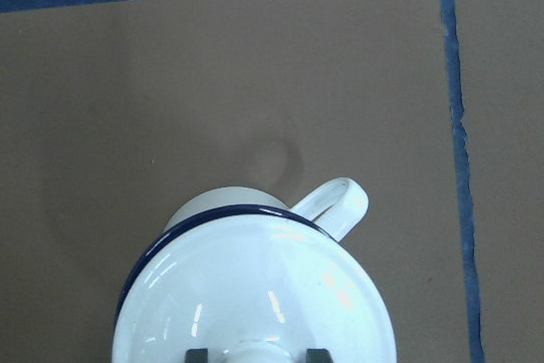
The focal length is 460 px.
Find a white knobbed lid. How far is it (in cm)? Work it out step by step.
Location: (255, 288)
Edge pixels: (130, 288), (375, 288)
Size in the image = 375 - 130 = 245 px
Physical size ≈ 9.5 cm
Distance = focal length × physical size / size in the image = 460 × 9.5 / 245 = 17.8 cm
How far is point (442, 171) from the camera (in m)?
0.295
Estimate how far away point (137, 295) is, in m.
0.176
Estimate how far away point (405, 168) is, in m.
0.294
